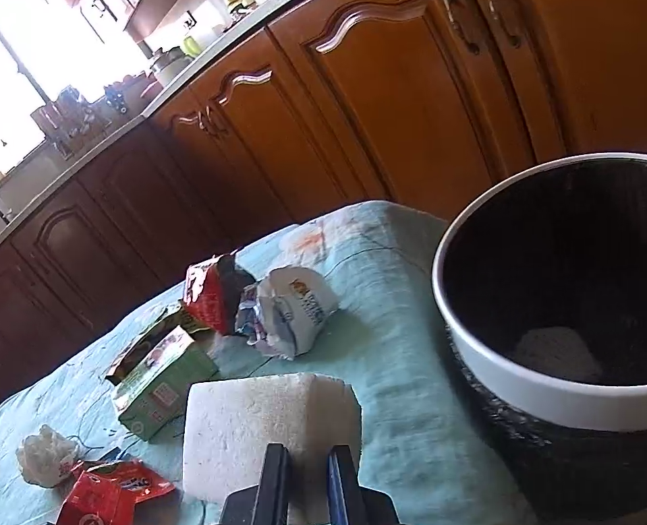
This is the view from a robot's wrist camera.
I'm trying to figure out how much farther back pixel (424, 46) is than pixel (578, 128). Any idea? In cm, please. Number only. 8.5
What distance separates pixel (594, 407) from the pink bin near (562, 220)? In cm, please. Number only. No pink bin visible
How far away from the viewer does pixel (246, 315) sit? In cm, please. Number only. 28.6
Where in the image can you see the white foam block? (258, 433)
